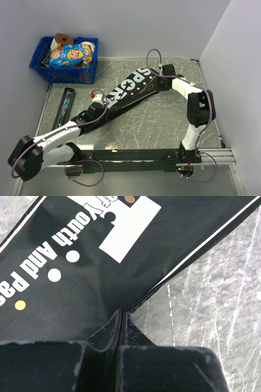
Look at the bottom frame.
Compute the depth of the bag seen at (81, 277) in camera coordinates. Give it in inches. It's 6.8 in away.
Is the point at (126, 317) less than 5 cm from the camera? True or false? False
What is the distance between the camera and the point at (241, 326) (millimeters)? Close to 269 mm.
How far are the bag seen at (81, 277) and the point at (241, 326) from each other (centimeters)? approx 26.8 cm
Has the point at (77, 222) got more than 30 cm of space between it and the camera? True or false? False
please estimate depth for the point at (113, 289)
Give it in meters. It's 0.178 m away.
